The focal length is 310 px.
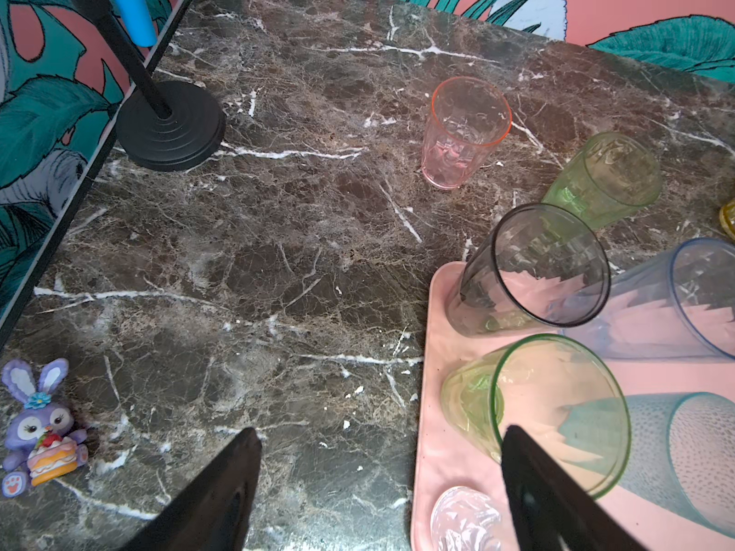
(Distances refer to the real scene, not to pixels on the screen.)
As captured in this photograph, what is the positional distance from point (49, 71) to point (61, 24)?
5.1 centimetres

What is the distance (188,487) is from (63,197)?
1.536ft

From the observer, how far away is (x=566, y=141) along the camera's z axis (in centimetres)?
42.1

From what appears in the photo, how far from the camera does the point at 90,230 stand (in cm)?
33.3

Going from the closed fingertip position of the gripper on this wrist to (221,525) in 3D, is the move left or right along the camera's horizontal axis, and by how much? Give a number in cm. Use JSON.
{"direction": "left", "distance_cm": 3.9}

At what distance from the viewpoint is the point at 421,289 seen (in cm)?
34.1

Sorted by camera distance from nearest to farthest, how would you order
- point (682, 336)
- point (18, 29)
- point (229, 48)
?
point (682, 336)
point (18, 29)
point (229, 48)

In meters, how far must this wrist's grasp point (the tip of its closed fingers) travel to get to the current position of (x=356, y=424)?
0.219

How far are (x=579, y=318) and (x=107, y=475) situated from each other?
0.386 meters

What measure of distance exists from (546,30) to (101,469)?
769 millimetres

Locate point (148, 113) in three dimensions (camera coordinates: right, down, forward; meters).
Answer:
(-0.248, -0.172, 0.355)

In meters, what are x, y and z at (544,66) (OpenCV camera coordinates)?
(0.274, -0.302, 0.460)

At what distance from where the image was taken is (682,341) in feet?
0.679

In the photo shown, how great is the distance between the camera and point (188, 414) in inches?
11.43

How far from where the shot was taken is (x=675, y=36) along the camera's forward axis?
0.461m

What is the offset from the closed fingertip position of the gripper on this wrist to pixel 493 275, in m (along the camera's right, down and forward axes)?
(0.081, -0.048, 0.106)

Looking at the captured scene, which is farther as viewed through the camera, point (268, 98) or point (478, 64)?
point (478, 64)

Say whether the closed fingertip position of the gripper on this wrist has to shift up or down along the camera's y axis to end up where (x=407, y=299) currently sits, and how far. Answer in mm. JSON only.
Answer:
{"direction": "up", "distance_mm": 25}

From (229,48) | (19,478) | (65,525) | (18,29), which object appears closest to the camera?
(19,478)

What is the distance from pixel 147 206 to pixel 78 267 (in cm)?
8.4

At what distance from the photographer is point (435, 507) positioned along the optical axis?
0.277 metres

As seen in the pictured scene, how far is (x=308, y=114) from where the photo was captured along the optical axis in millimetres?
399

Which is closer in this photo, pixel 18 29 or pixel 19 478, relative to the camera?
pixel 19 478

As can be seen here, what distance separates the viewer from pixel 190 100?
0.371 metres

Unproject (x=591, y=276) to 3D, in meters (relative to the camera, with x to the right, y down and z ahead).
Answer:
(0.158, 0.000, 0.212)

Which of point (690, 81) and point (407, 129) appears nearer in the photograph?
point (407, 129)

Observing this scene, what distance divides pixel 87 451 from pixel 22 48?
0.364 m
